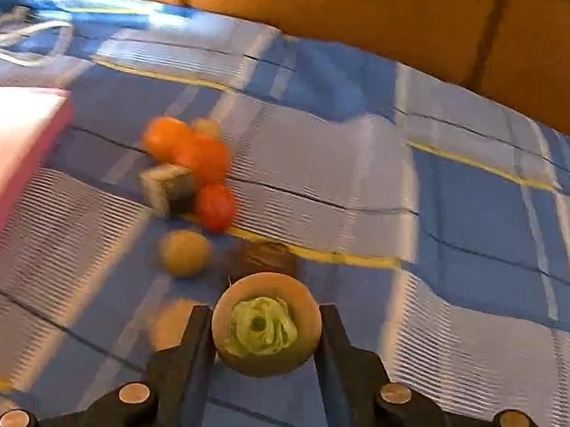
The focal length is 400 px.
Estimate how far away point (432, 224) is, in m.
0.280
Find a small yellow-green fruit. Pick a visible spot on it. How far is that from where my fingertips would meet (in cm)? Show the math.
Where the fingertips would meet: at (267, 319), depth ≈ 12.9 cm
Small yellow-green fruit: at (182, 249), depth ≈ 22.3 cm
Forward = object depth − fingertip depth = 22.3 − 12.9 = 9.4 cm
Right of the fingertips ≈ -4.7 cm
Down from the fingertips ≈ -1.3 cm
Total distance = √(forward² + right² + down²) = √(9.4² + (-4.7)² + (-1.3)²) = 10.6 cm
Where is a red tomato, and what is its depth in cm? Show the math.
Position in the image: (215, 202)
Opposite edges: (215, 184), (215, 232)
Size in pixels = 232 − 184 = 48 px
Physical size ≈ 3.0 cm
Distance = focal length × physical size / size in pixels = 400 × 3.0 / 48 = 25.0 cm
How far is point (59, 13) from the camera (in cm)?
51.1
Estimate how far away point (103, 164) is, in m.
0.292
